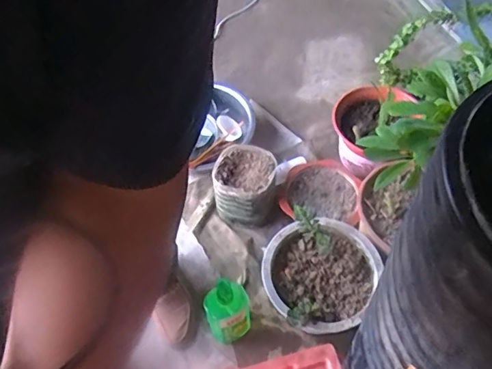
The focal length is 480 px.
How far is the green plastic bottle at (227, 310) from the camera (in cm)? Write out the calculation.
Edges: (225, 277), (225, 343)
True span ≈ 14.9 cm
Span in the image = 343 − 277 = 66 px
Depth = focal length × true span ÷ span in the image = 480 × 14.9 ÷ 66 = 108.4 cm
